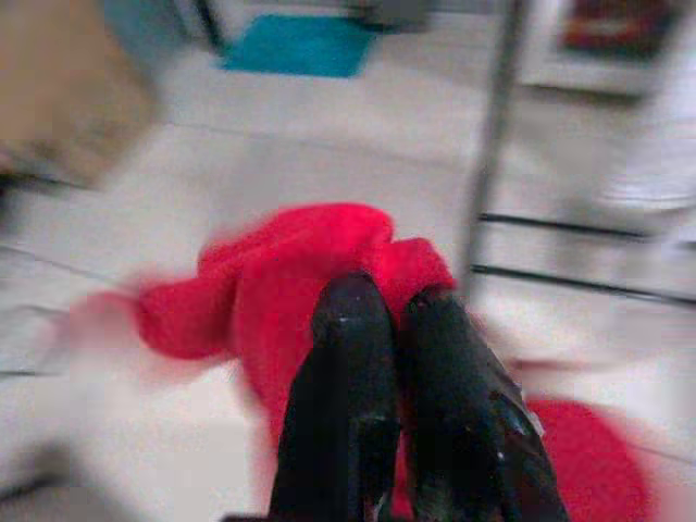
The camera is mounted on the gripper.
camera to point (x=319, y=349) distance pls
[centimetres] Close to 6.6 centimetres.
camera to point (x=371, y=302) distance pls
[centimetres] Roughly 7.3 centimetres from the viewpoint.
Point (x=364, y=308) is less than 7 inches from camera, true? Yes
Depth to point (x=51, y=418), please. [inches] Estimated at 34.6 inches.
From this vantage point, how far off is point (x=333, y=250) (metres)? Roughly 0.096 metres.
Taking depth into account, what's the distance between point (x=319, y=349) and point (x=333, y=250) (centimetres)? Approximately 3.4 centimetres.
